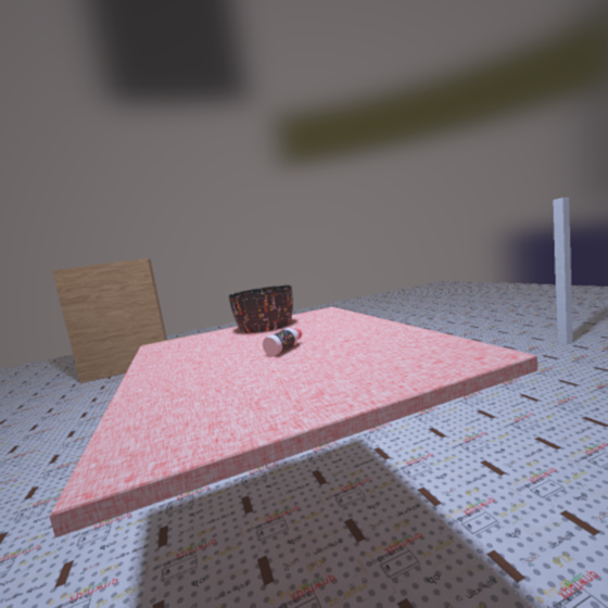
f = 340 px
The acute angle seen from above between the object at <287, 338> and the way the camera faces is 35°.
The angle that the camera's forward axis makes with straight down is 82°.
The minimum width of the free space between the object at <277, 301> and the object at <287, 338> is 0.194 metres.
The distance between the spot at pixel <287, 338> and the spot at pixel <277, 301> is 0.278 metres.
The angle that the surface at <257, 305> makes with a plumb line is 5°.
